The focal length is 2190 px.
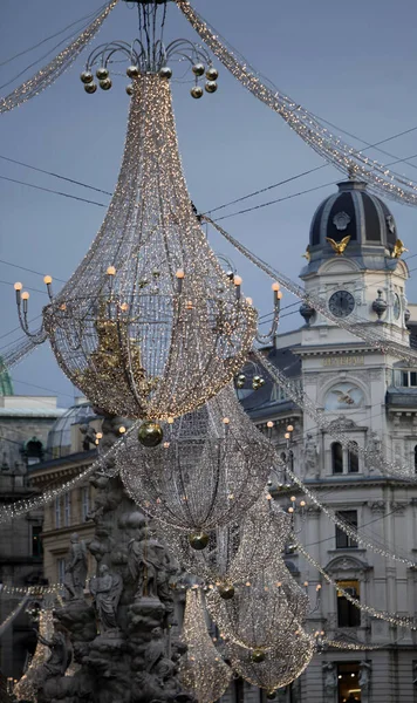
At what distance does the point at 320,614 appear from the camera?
248 ft

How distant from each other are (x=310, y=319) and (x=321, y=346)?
1470mm

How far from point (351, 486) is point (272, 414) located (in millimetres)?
4267

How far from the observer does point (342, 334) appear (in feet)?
257

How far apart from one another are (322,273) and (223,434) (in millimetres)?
40045

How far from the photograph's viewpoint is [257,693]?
79312mm

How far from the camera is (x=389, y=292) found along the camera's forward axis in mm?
77188

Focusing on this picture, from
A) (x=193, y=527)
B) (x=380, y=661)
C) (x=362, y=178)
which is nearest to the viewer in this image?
(x=362, y=178)

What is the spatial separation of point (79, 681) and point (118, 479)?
3.83 meters

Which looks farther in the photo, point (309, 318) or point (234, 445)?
point (309, 318)

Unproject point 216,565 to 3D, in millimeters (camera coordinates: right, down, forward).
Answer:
(148, 4166, 42750)

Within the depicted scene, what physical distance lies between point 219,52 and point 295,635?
21.7 m

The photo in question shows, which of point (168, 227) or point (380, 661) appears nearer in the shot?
point (168, 227)

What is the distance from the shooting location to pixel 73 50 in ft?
91.7

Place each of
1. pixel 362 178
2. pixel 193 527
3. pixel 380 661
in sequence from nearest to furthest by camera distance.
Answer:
pixel 362 178 → pixel 193 527 → pixel 380 661

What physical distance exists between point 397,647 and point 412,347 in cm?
1100

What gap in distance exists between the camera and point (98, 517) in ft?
136

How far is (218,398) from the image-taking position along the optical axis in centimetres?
3941

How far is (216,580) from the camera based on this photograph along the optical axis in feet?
132

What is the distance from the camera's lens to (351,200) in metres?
77.6

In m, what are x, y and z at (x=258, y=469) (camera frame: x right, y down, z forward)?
(0.83, 1.97, 36.75)

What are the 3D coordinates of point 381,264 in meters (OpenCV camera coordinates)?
(6.09, -3.08, 77.38)

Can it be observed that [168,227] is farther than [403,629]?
No
